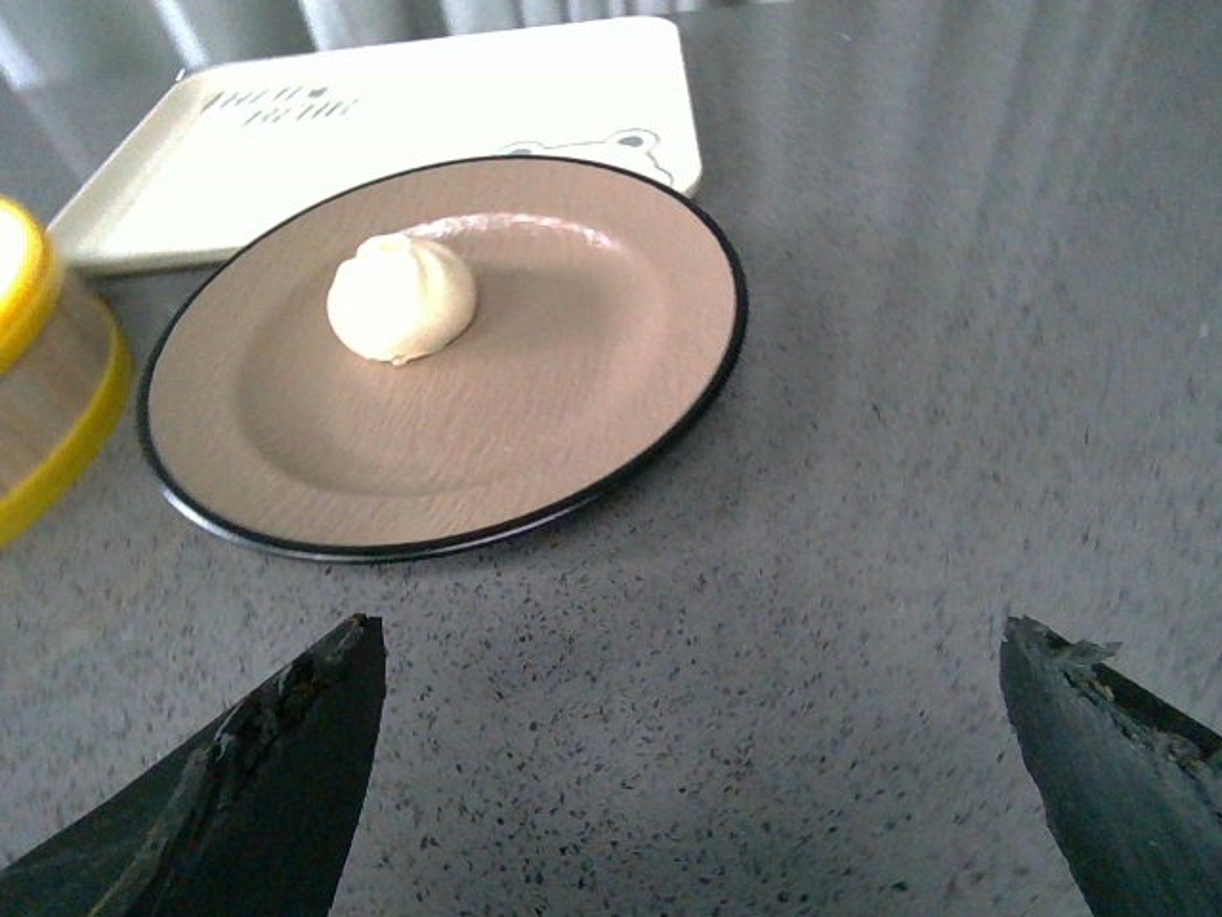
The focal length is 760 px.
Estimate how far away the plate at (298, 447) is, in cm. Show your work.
Physical size ≈ 21.6 cm
Edges: (148, 456), (737, 260)
Apparent size = √((737 − 148)² + (456 − 260)²) = 621 px
Depth = focal length × physical size / apparent size = 760 × 21.6 / 621 = 26.4 cm
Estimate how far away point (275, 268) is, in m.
0.323
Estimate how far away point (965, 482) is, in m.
0.267
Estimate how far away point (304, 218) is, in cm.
33.6
